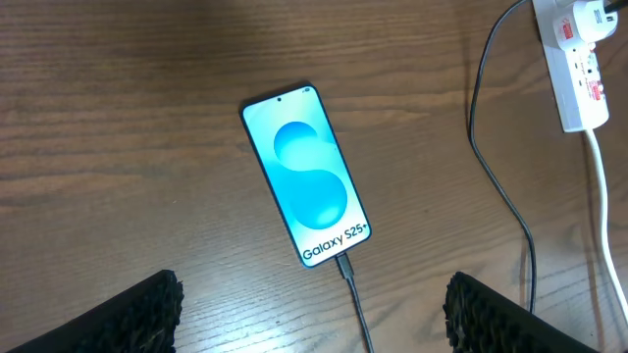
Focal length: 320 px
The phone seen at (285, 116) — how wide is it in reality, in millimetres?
Roughly 74 mm
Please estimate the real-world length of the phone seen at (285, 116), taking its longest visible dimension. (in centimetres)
Roughly 16.1 cm
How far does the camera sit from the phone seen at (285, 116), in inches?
Roughly 11.3 in
